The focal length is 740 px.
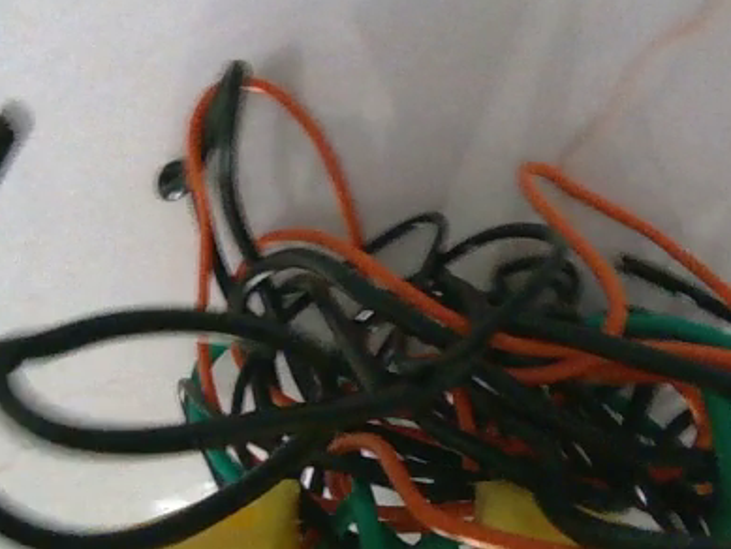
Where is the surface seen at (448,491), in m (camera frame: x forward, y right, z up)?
(0.088, 0.010, -0.026)

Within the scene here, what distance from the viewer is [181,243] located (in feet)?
0.40

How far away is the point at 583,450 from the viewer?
0.08m

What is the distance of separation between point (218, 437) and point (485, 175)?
59 millimetres

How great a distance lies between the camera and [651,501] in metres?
0.09

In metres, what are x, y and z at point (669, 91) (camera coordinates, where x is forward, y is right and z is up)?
(0.104, 0.043, 0.026)

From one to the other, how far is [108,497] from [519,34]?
0.11m

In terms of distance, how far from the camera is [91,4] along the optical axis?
111mm

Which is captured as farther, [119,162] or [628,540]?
[119,162]

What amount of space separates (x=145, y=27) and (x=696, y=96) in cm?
8.2

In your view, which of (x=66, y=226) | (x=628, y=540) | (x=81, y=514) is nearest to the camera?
(x=628, y=540)

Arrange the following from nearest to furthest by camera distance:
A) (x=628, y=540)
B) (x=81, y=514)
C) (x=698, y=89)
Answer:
(x=628, y=540) → (x=698, y=89) → (x=81, y=514)

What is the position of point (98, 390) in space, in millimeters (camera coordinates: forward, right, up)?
(136, -49, -21)

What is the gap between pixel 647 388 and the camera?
0.327ft

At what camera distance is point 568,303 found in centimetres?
11.2

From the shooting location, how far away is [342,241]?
0.12 metres

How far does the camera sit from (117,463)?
14.2 centimetres

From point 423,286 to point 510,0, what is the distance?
0.04 m

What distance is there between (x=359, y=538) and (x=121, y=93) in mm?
75

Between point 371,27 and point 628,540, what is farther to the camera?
point 371,27

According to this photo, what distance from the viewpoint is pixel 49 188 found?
12.3 cm

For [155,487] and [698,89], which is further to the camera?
[155,487]

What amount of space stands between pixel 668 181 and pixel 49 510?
0.13 metres
